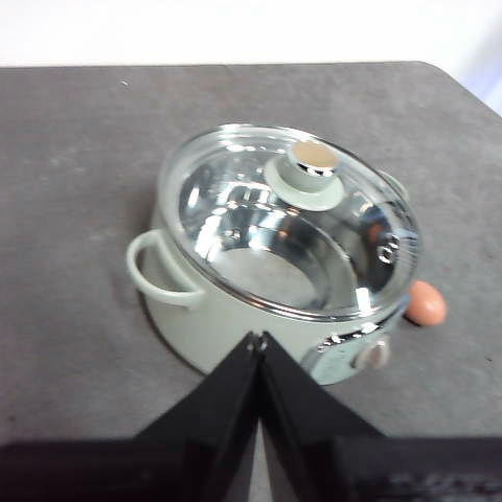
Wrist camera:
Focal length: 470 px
> If the hand sits mid-frame, which side of it, right or left, has more room to spare because of the egg at pixel <427, 303>?
Left
> After mirroring the image left-to-right, on which side of the gripper, left or right, would the egg at pixel <427, 303> sit?
Left
